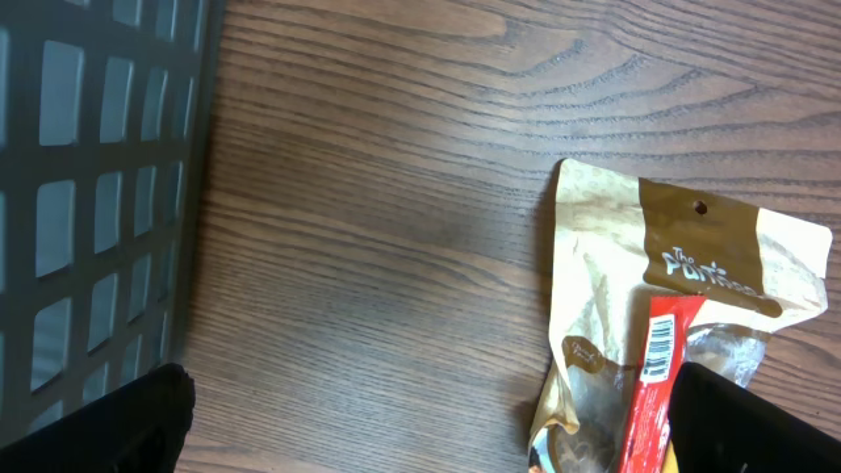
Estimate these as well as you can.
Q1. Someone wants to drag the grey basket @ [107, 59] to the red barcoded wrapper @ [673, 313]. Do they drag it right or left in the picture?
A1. right

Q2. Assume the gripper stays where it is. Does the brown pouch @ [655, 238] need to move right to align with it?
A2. no

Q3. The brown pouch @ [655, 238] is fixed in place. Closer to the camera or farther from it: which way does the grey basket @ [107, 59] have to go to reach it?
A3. farther

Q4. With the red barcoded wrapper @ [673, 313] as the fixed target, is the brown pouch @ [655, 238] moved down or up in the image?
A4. down

